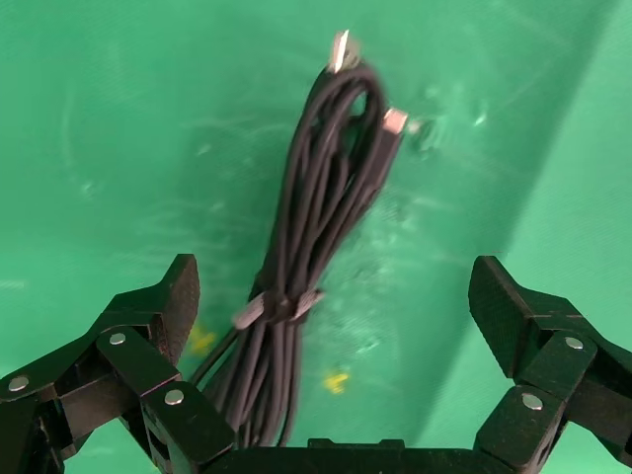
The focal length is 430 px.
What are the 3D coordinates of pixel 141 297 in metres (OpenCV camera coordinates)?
(-0.051, 0.018, 0.124)

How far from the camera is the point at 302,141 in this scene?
14.7 cm

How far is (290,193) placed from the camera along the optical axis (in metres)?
0.151

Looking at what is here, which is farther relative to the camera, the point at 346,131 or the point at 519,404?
the point at 346,131

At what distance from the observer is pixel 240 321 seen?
164 mm

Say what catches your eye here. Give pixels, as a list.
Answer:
- data cable (316, 227)

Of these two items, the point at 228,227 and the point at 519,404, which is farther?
the point at 228,227

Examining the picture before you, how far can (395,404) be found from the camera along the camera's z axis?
200 millimetres

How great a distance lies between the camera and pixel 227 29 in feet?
0.525

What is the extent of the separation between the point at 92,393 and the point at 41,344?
4.24 inches

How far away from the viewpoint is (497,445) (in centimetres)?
7.4

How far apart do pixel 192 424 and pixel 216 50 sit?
0.134 m

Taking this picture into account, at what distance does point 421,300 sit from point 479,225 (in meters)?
0.041

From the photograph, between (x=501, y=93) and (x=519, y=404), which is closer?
(x=519, y=404)

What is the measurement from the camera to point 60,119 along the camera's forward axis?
0.164m

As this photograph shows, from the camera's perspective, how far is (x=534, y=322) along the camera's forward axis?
11.6 centimetres

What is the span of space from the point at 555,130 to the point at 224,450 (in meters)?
0.171

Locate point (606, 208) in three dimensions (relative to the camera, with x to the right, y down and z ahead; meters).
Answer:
(0.124, -0.012, 0.184)
